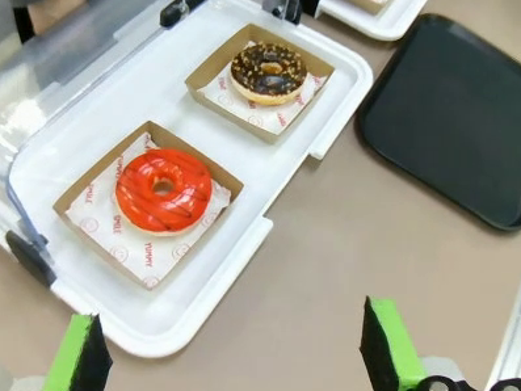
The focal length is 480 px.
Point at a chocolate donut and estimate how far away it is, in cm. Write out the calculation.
Pixel: (267, 72)
Edges: (231, 74), (306, 74)
Size in the image = 306 - 231 = 75 px
True size: about 9.3 cm
Distance from the camera = focal length * true size / size in the image = 480 * 9.3 / 75 = 59.5 cm
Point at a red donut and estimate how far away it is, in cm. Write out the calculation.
Pixel: (164, 188)
Edges: (122, 170), (203, 211)
Size in the image = sqrt((203 - 122)^2 + (211 - 170)^2) = 91 px
True size: about 8.9 cm
Distance from the camera = focal length * true size / size in the image = 480 * 8.9 / 91 = 46.9 cm
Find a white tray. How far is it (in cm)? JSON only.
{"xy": [156, 322], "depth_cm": 41.7}
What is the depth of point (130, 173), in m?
0.464
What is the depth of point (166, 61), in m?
0.590
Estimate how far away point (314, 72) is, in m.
0.588
